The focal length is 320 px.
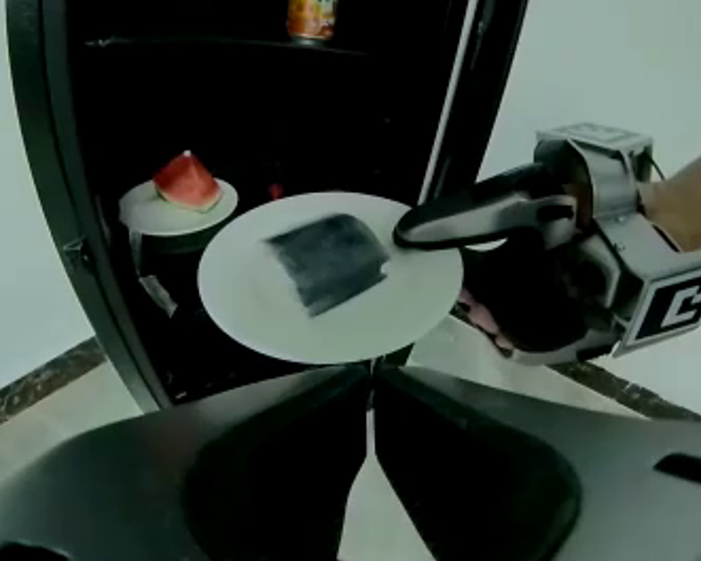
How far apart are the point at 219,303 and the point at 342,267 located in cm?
6.8

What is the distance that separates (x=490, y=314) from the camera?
0.576 ft

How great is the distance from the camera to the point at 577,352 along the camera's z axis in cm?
16.1

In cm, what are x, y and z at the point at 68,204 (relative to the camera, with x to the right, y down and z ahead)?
(-17.0, -3.8, 15.4)

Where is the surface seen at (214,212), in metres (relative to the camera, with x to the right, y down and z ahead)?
(-0.160, -0.076, 0.355)

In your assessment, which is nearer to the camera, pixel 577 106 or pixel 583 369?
pixel 577 106

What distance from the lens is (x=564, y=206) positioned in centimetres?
15.6

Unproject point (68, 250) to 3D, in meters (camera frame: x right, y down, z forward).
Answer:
(-0.180, -0.011, 0.169)

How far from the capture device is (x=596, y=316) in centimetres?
15.0

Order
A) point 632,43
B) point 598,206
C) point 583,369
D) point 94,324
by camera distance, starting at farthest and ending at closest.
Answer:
1. point 583,369
2. point 632,43
3. point 94,324
4. point 598,206

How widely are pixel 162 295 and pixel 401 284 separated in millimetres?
251

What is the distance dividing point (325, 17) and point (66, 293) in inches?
24.38

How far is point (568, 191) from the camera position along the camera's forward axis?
160 mm

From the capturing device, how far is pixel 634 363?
661 millimetres

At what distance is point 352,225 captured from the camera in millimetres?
191

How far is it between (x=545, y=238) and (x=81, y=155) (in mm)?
275

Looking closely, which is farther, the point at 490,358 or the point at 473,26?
the point at 490,358

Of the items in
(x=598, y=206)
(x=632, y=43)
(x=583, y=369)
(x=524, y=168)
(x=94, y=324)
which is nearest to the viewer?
(x=598, y=206)

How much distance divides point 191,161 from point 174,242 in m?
0.096

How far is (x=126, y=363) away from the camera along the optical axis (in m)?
0.256

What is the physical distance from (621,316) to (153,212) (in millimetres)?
425

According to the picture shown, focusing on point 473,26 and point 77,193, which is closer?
point 77,193

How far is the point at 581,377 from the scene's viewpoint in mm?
768
